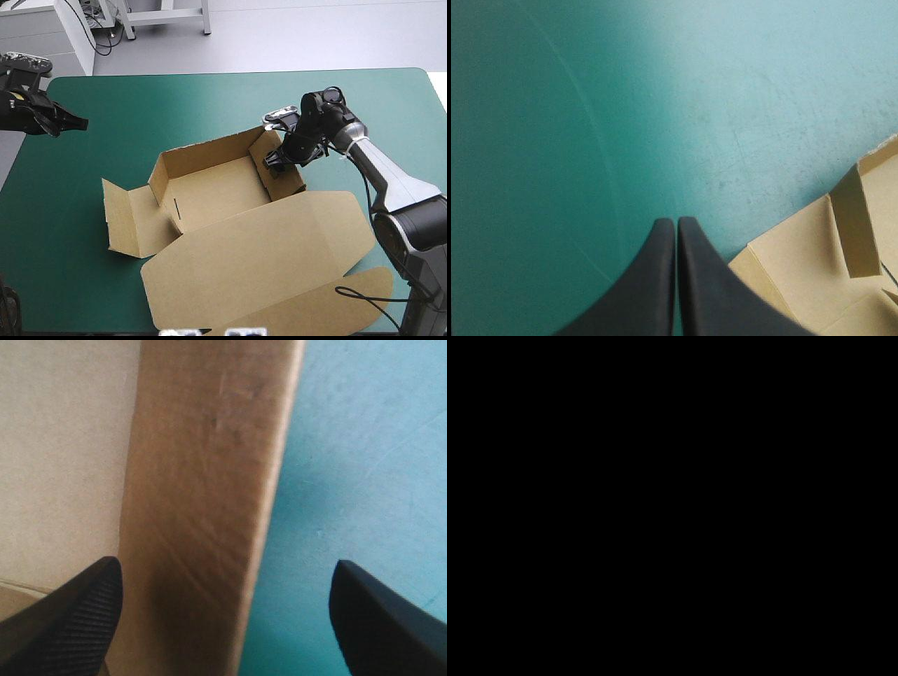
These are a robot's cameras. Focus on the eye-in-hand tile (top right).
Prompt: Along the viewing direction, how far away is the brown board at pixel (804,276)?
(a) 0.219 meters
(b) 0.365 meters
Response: (b) 0.365 meters

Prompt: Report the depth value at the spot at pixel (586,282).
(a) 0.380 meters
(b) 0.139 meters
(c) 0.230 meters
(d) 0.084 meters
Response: (a) 0.380 meters

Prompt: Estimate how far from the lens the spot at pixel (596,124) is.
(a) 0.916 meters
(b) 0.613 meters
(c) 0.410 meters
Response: (c) 0.410 meters

